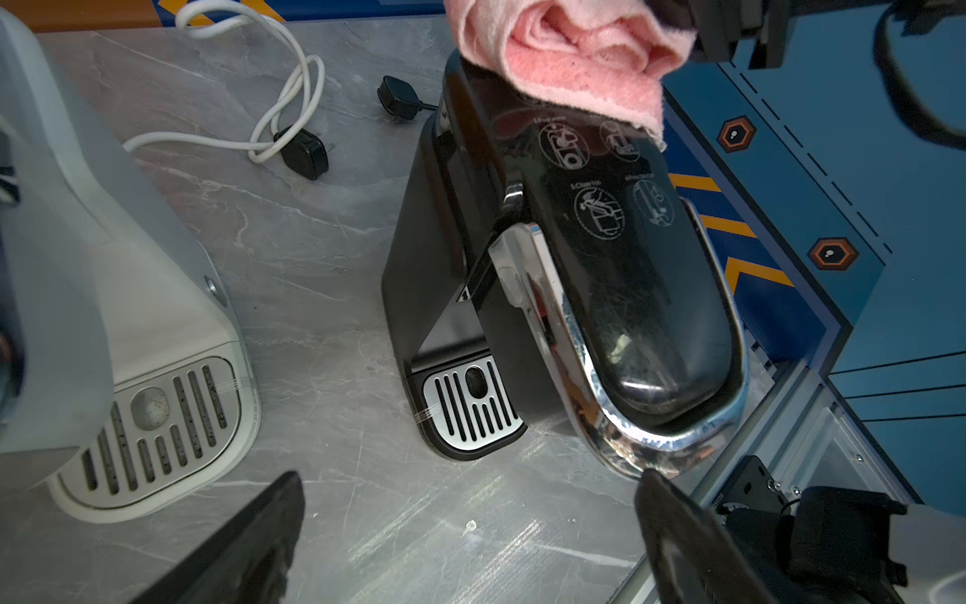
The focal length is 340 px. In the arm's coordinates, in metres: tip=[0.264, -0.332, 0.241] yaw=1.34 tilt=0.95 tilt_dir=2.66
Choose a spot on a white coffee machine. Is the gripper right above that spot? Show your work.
White coffee machine: pixel (121, 313)
Spot straight below the gripper: (382, 474)
Gap right in the image ≈ -0.162 m
Gap up in the image ≈ 0.078 m
Image right, in the arm's axes = (cos(yaw), sin(yaw)) = (cos(1.34), sin(1.34)) = (0.229, 0.973)
Image up, in the arm's axes = (-sin(yaw), cos(yaw)) = (-0.973, 0.229)
Move = gap right × image right + gap up × image up = -0.162 × (0.229, 0.973) + 0.078 × (-0.973, 0.229) = (-0.113, -0.140) m
Goal = tip + move = (0.264, -0.332) + (-0.113, -0.140) = (0.151, -0.472) m
Length of the move = √((-0.113)² + (-0.140)²) = 0.180 m
Lined up (within 0.02 m)? 0.180 ≥ 0.02, so no
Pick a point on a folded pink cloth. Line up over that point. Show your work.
Folded pink cloth: pixel (569, 57)
Spot straight below the gripper: (382, 474)
Gap right in the image ≈ 0.033 m
Gap up in the image ≈ 0.153 m
Image right, in the arm's axes = (cos(yaw), sin(yaw)) = (cos(1.34), sin(1.34)) = (0.229, 0.973)
Image up, in the arm's axes = (-sin(yaw), cos(yaw)) = (-0.973, 0.229)
Move = gap right × image right + gap up × image up = 0.033 × (0.229, 0.973) + 0.153 × (-0.973, 0.229) = (-0.141, 0.067) m
Goal = tip + move = (0.264, -0.332) + (-0.141, 0.067) = (0.123, -0.265) m
Length of the move = √((-0.141)² + 0.067²) = 0.156 m
Lined up before moving (within 0.02 m)? 0.156 ≥ 0.02, so no
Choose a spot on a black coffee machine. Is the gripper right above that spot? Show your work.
Black coffee machine: pixel (628, 293)
Spot straight below the gripper: (382, 474)
Gap right in the image ≈ 0.055 m
Gap up in the image ≈ 0.059 m
Image right, in the arm's axes = (cos(yaw), sin(yaw)) = (cos(1.34), sin(1.34)) = (0.229, 0.973)
Image up, in the arm's axes = (-sin(yaw), cos(yaw)) = (-0.973, 0.229)
Move = gap right × image right + gap up × image up = 0.055 × (0.229, 0.973) + 0.059 × (-0.973, 0.229) = (-0.045, 0.067) m
Goal = tip + move = (0.264, -0.332) + (-0.045, 0.067) = (0.219, -0.265) m
Length of the move = √((-0.045)² + 0.067²) = 0.081 m
Lined up (within 0.02 m)? 0.081 ≥ 0.02, so no
